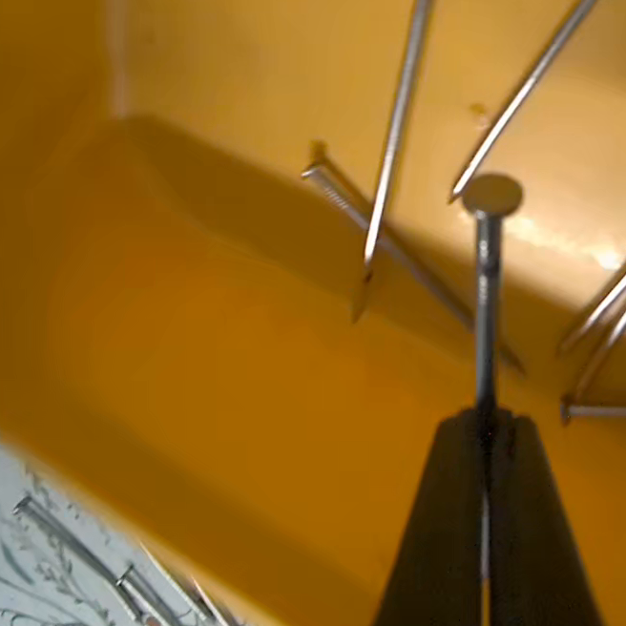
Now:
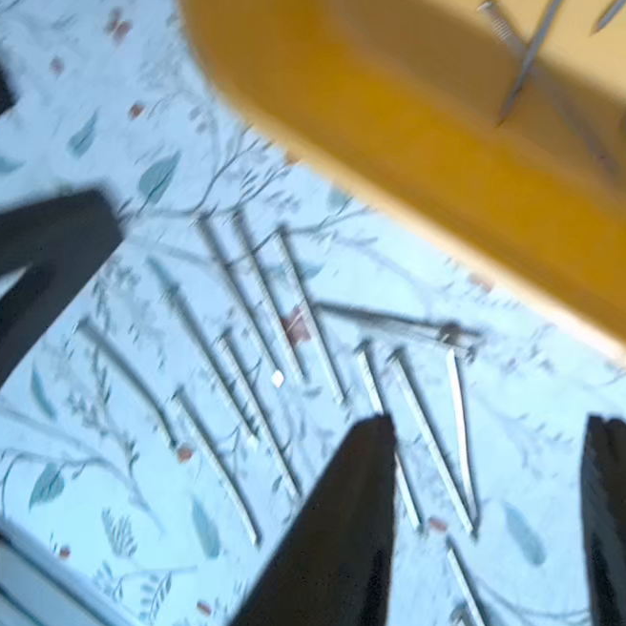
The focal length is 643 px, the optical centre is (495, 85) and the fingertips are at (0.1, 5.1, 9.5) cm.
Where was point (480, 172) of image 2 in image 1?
[347, 379]
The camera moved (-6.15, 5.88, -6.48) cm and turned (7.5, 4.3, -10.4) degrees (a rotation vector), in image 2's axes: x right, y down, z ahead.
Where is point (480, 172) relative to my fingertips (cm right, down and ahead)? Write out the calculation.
Same point in image 1: (347, 379)
Lens distortion: small
Corrected for the turn = (347, 379) rotated by (-7.5, -4.3, 10.4) degrees = (219, 456)
Disparity in y = 456 - 172 = 284 px
Pixels from centre = 456 - 85 = 371 px
Depth = (focal length * move down - pixels from centre * move ahead) / disparity = (643 * 5.88 - 371 * (-6.48)) / 284 = (3780.84 - (-2404.08)) / 284 = 6184.92 / 284 = 21.8 cm
Right of the camera ~ -0.5 cm
Down from the camera ~ 2.7 cm
From the fingertips = (right, down, depth) - fingertips = (-0.5, 2.7, 21.8) - (0.1, 5.1, 9.5) = (-0.6, -2.4, 12.3) cm
If I closed now, would that point be between the fingertips? no
